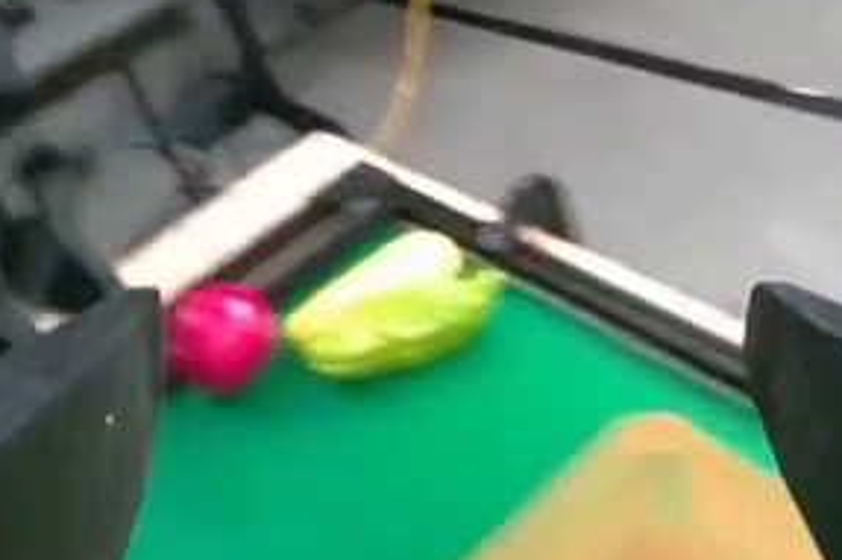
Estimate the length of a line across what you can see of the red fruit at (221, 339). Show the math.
Actual size ~ 7.3 cm
Endpoints: (221, 282), (221, 394)
Apparent size = 394 - 282 = 112 px
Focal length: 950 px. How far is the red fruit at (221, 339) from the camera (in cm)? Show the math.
Distance from the camera = focal length * actual size / apparent size = 950 * 7.3 / 112 = 61.9 cm
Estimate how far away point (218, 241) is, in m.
0.79
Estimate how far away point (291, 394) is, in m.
0.62
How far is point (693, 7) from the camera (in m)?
2.64
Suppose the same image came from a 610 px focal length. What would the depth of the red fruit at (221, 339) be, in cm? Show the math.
Distance from the camera = focal length * actual size / apparent size = 610 * 7.3 / 112 = 39.8 cm
